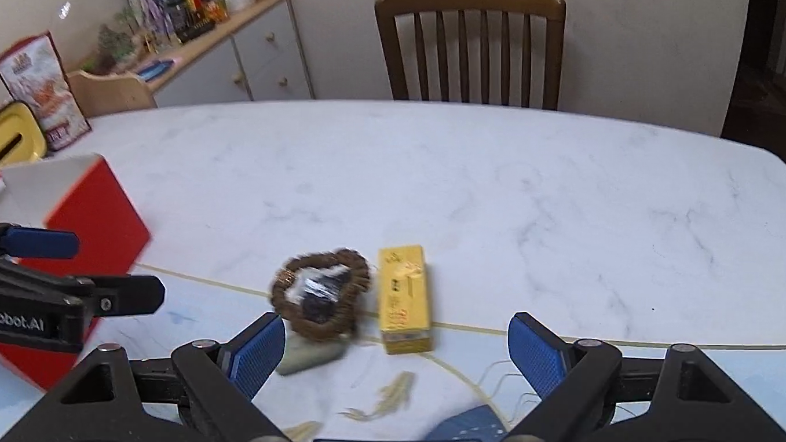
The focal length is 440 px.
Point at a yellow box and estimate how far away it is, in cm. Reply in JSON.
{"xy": [405, 299], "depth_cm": 27.4}
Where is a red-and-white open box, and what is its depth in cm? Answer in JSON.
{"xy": [89, 212], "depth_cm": 32.0}
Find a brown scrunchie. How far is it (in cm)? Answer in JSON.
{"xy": [321, 296], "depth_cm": 28.7}
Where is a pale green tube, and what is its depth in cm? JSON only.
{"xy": [309, 357], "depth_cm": 27.2}
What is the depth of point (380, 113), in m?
0.514
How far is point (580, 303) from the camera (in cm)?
28.5
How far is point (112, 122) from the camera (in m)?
0.675
